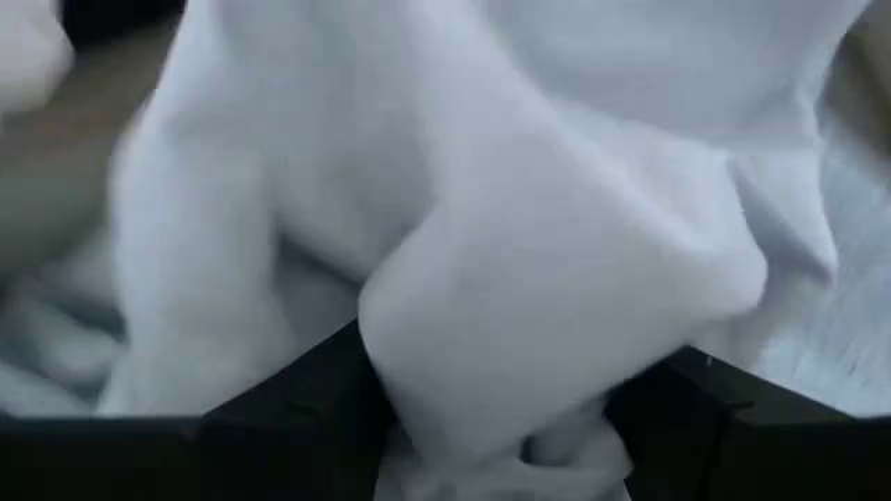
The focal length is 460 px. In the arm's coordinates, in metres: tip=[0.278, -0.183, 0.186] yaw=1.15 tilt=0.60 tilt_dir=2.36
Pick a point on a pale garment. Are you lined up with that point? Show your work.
Pale garment: pixel (474, 390)
Going straight down, the gripper lands at: (488, 327)
Offset right in the image ≈ -0.013 m
Offset up in the image ≈ -0.011 m
Image right, in the arm's axes = (cos(yaw), sin(yaw)) = (cos(1.15), sin(1.15)) = (0.408, 0.913)
Image up, in the arm's axes = (-sin(yaw), cos(yaw)) = (-0.913, 0.408)
Move = offset right × image right + offset up × image up = -0.013 × (0.408, 0.913) + (-0.011) × (-0.913, 0.408) = (0.005, -0.016) m
Target = tip + move = (0.278, -0.183) + (0.005, -0.016) = (0.283, -0.199) m
Distance to move = √(0.005² + (-0.016)²) = 0.017 m
Lined up (within 0.02 m)? 0.017 < 0.02, so yes
